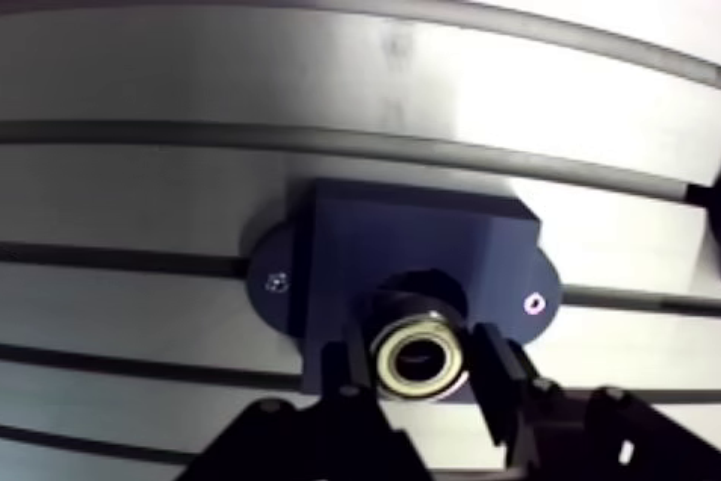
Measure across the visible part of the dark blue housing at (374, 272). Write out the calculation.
Real size: about 10.3 cm
Endpoints: (251, 301), (538, 234)
Size in the image = sqrt((538 - 251)^2 + (301 - 234)^2) = 295 px
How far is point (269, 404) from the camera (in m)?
0.130
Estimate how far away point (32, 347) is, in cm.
24.0
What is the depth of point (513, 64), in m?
0.180
